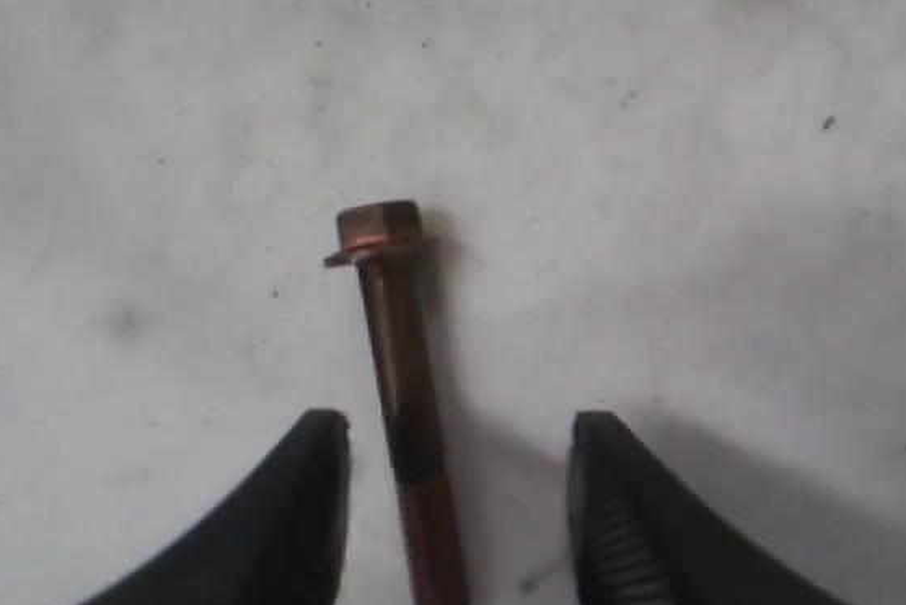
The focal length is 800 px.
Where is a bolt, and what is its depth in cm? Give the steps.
Position in the image: (383, 237)
Edges: (376, 204), (412, 596)
Span in the image = √((412 - 376)² + (596 - 204)²) = 394 px
Real span ≈ 6.9 cm
Distance from the camera = focal length × real span / span in the image = 800 × 6.9 / 394 = 14.0 cm
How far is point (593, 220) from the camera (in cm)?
14.0
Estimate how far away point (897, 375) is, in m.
0.124
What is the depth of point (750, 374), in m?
0.131
